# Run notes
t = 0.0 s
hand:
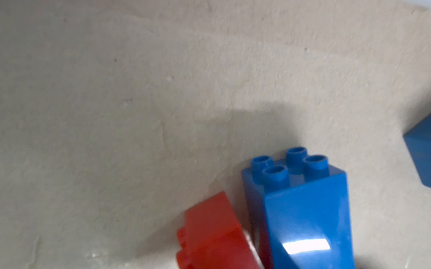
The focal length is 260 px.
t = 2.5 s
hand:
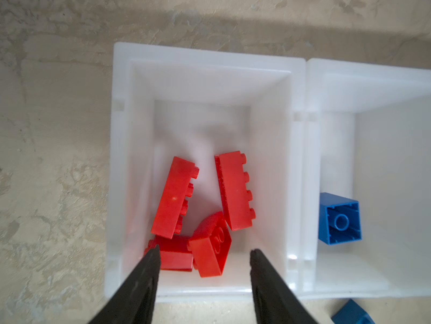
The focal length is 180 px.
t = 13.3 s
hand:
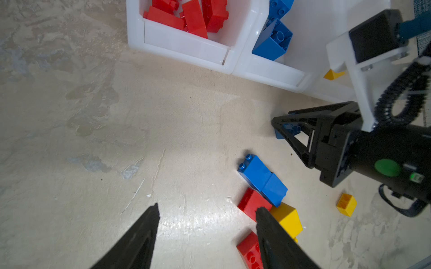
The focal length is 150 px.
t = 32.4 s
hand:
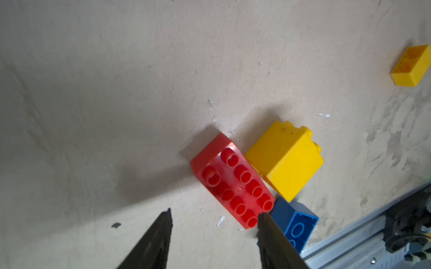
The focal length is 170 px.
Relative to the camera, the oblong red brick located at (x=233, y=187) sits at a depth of twelve centimetres.
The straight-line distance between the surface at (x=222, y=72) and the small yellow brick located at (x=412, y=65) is eighteen centimetres.
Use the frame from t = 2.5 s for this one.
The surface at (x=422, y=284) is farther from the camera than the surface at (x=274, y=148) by two centimetres.
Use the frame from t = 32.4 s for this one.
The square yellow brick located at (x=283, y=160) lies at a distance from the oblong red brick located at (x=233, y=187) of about four centimetres.
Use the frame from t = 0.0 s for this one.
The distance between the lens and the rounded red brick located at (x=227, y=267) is eight centimetres.
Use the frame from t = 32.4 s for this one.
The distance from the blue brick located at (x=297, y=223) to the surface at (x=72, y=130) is seventeen centimetres.
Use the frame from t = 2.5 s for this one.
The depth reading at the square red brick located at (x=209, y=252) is fifteen centimetres.
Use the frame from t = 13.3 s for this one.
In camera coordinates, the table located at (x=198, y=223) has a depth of nineteen centimetres.
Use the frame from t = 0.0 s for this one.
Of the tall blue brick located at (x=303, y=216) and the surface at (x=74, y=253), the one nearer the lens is the tall blue brick located at (x=303, y=216).
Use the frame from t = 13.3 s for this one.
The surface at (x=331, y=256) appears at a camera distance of twenty-seven centimetres.
